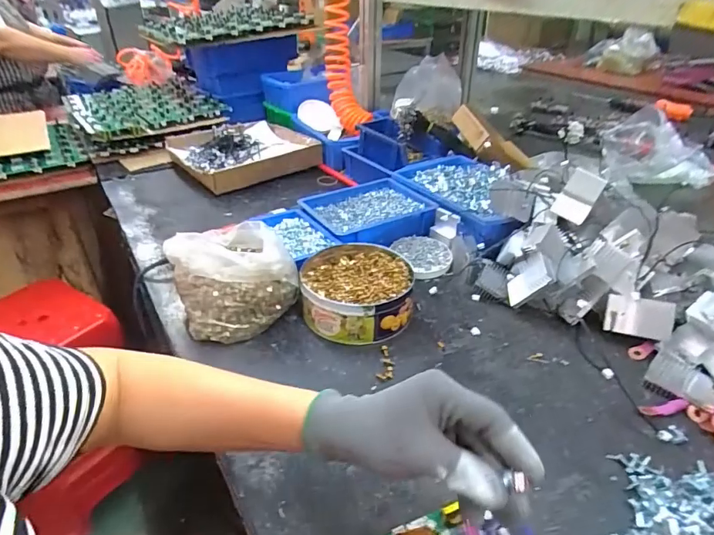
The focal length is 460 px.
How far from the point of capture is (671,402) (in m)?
0.492

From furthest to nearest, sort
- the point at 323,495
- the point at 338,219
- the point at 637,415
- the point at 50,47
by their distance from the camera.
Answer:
the point at 50,47, the point at 338,219, the point at 637,415, the point at 323,495

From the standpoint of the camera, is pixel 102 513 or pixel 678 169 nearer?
pixel 678 169

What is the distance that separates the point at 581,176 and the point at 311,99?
2.406 feet

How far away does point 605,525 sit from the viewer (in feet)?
1.266

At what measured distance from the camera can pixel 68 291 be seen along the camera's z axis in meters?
1.137

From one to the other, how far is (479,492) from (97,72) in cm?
174.1

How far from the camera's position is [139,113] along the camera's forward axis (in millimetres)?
1185

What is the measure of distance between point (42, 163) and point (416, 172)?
0.916 metres

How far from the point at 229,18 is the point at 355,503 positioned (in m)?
1.253

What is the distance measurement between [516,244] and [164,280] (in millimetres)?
538

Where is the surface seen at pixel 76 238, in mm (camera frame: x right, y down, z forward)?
(-800, -82, 1306)

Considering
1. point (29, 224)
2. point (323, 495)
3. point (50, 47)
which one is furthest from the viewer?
point (50, 47)

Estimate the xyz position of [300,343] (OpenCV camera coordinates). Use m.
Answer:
(-0.071, 0.095, 0.574)

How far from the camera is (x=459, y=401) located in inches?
11.53

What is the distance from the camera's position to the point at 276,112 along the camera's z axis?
4.082ft

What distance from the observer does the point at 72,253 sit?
1329mm

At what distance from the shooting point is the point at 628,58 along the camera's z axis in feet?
6.293

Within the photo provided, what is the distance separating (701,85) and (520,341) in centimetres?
148.9

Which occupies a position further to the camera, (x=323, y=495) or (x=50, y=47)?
(x=50, y=47)

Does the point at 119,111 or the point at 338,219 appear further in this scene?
the point at 119,111

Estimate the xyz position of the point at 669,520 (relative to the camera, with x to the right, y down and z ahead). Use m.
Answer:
(0.256, 0.207, 0.374)

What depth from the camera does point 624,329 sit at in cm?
56.5
